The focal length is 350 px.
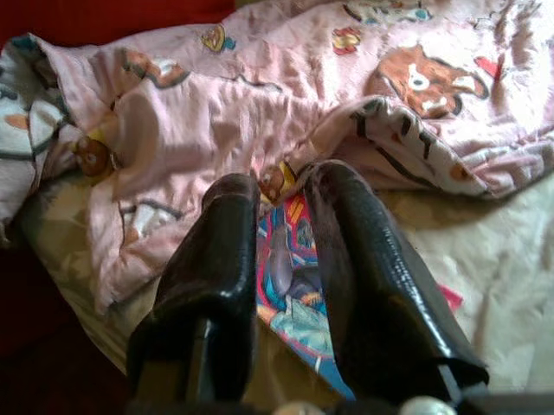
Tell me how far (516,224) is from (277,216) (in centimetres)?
28.0

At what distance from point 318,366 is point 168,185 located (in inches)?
10.50

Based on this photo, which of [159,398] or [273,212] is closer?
[159,398]

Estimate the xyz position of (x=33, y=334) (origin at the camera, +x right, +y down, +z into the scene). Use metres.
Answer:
(-0.518, 0.278, 0.747)

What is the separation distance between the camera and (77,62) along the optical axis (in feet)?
1.57

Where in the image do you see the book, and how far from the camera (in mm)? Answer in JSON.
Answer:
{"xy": [291, 268], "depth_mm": 352}

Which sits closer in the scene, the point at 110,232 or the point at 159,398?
the point at 159,398

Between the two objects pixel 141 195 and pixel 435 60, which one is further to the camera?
pixel 435 60

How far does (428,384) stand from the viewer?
0.07m

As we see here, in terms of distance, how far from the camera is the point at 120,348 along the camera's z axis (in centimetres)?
45.8

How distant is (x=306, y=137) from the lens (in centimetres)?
43.3

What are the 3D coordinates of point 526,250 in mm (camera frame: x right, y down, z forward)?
(277, 50, 378)

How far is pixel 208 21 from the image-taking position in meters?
0.77

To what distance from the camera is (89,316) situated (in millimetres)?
463

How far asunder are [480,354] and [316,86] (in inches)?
17.78

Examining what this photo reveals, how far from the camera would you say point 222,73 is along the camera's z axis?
62.0 centimetres

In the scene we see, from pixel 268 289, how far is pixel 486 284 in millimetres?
222

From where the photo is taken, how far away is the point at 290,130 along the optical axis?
45.0 centimetres
